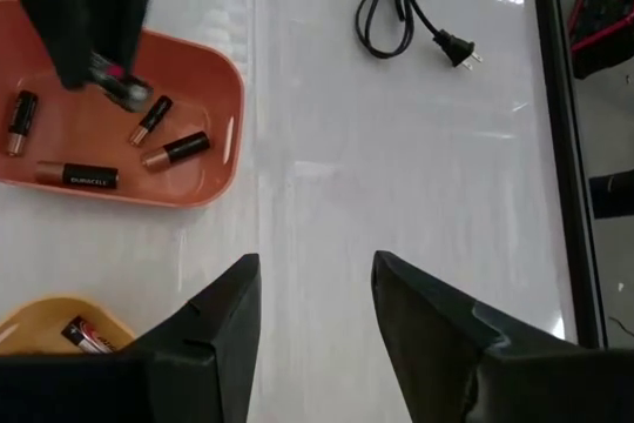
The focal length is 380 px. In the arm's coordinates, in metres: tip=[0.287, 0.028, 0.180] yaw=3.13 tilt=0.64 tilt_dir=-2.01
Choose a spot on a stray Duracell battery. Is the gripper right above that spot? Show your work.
Stray Duracell battery: at (78, 333)
Going straight down, the gripper lands at: (225, 288)
Offset right in the picture: about -0.088 m
Offset up in the picture: about -0.026 m
Picture right, in the arm's axes = (cos(yaw), sin(yaw)) = (cos(3.13), sin(3.13)) = (-1.000, 0.012)
Picture up, in the arm's axes = (-sin(yaw), cos(yaw)) = (-0.012, -1.000)
Move = offset right * picture right + offset up * picture up = -0.088 * (-1.000, 0.012) + (-0.026) * (-0.012, -1.000) = (0.088, 0.025) m
New position = tip + move = (0.287, 0.028) + (0.088, 0.025) = (0.375, 0.053) m
Length of the move = sqrt(0.088^2 + 0.025^2) = 0.091 m
Lined up (within 0.02 m)? 0.091 >= 0.02, so no
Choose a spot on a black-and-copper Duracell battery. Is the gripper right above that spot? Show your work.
Black-and-copper Duracell battery: at (159, 159)
Going straight down, the gripper lands at: (225, 288)
Offset right in the picture: about -0.051 m
Offset up in the picture: about 0.086 m
Picture right, in the arm's axes = (cos(yaw), sin(yaw)) = (cos(3.13), sin(3.13)) = (-1.000, 0.012)
Picture up, in the arm's axes = (-sin(yaw), cos(yaw)) = (-0.012, -1.000)
Move = offset right * picture right + offset up * picture up = -0.051 * (-1.000, 0.012) + 0.086 * (-0.012, -1.000) = (0.050, -0.087) m
New position = tip + move = (0.287, 0.028) + (0.050, -0.087) = (0.337, -0.059) m
Length of the move = sqrt(0.050^2 + (-0.087)^2) = 0.100 m
Lined up (within 0.02 m)? 0.100 >= 0.02, so no
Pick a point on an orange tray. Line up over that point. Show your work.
Orange tray: at (82, 127)
Going straight down, the gripper lands at: (225, 288)
Offset right in the picture: about -0.102 m
Offset up in the picture: about 0.106 m
Picture right, in the arm's axes = (cos(yaw), sin(yaw)) = (cos(3.13), sin(3.13)) = (-1.000, 0.012)
Picture up, in the arm's axes = (-sin(yaw), cos(yaw)) = (-0.012, -1.000)
Move = offset right * picture right + offset up * picture up = -0.102 * (-1.000, 0.012) + 0.106 * (-0.012, -1.000) = (0.101, -0.107) m
New position = tip + move = (0.287, 0.028) + (0.101, -0.107) = (0.388, -0.079) m
Length of the move = sqrt(0.101^2 + (-0.107)^2) = 0.147 m
Already lined up (within 0.02 m)? 0.147 >= 0.02, so no
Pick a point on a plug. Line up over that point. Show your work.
Plug: at (458, 48)
Going straight down, the gripper lands at: (225, 288)
Offset right in the picture: about 0.213 m
Offset up in the picture: about 0.227 m
Picture right, in the arm's axes = (cos(yaw), sin(yaw)) = (cos(3.13), sin(3.13)) = (-1.000, 0.012)
Picture up, in the arm's axes = (-sin(yaw), cos(yaw)) = (-0.012, -1.000)
Move = offset right * picture right + offset up * picture up = 0.213 * (-1.000, 0.012) + 0.227 * (-0.012, -1.000) = (-0.216, -0.224) m
New position = tip + move = (0.287, 0.028) + (-0.216, -0.224) = (0.071, -0.196) m
Length of the move = sqrt((-0.216)^2 + (-0.224)^2) = 0.311 m
Already lined up (within 0.02 m)? 0.311 >= 0.02, so no
